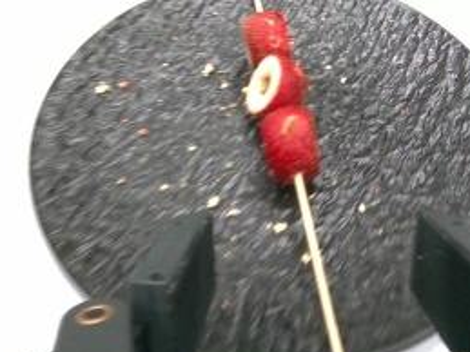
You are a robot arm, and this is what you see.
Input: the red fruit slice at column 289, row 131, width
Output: about 2.1 cm
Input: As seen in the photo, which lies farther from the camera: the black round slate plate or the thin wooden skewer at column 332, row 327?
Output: the black round slate plate
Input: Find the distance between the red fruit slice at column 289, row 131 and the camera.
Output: about 15.5 cm
